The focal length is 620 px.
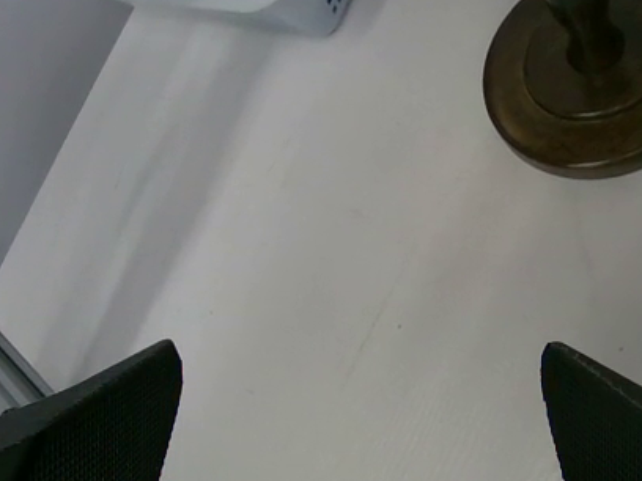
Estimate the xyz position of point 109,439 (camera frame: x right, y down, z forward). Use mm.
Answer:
(-37, 35, 110)

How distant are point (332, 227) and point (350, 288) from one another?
55 millimetres

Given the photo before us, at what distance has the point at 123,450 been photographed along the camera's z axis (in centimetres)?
11.5

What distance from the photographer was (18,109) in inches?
29.47

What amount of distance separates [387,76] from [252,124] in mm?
139

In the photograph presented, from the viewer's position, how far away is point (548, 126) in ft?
1.314

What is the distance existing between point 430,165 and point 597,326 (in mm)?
171

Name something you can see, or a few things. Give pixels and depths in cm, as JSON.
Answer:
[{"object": "stand", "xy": [609, 58], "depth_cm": 38.1}]

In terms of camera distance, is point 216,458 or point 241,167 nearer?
point 216,458

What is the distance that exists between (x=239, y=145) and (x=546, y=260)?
30.7 centimetres

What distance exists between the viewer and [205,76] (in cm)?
63.6

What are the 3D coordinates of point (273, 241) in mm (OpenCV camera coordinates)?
(-40, 1, 526)

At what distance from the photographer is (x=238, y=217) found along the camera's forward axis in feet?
1.821

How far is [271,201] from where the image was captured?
0.540 meters

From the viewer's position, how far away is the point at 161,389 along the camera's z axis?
0.445ft

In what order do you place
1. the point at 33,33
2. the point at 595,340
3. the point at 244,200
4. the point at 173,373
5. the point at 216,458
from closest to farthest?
the point at 173,373 < the point at 595,340 < the point at 216,458 < the point at 244,200 < the point at 33,33

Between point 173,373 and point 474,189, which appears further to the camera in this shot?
point 474,189

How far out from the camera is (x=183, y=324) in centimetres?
55.6
